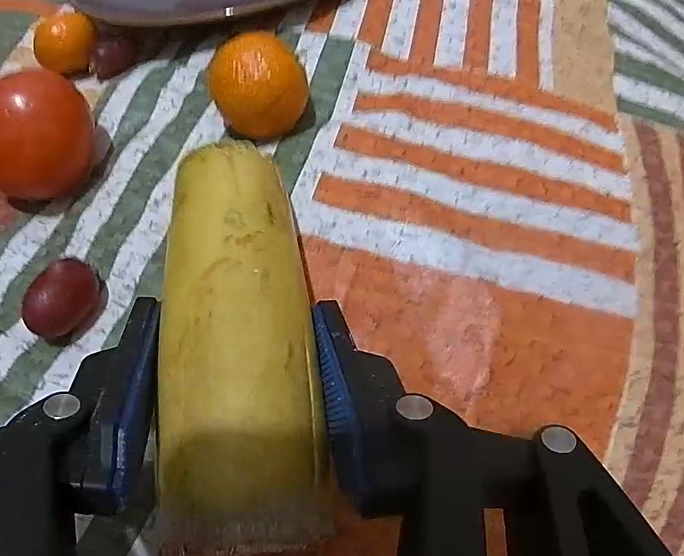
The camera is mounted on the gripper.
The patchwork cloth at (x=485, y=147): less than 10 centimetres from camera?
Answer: no
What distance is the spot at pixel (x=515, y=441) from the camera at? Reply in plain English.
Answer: The spot at pixel (x=515, y=441) is at a depth of 8.3 centimetres.
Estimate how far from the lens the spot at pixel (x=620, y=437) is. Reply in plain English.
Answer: In camera coordinates, the spot at pixel (x=620, y=437) has a depth of 12.8 centimetres.
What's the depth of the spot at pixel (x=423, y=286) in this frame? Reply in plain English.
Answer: From the look of it, the spot at pixel (x=423, y=286) is 14.6 centimetres from the camera.
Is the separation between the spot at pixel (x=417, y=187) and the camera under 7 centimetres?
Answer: no
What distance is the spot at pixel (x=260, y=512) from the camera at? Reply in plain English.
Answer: In this image, the depth of the spot at pixel (x=260, y=512) is roughly 7.2 centimetres.
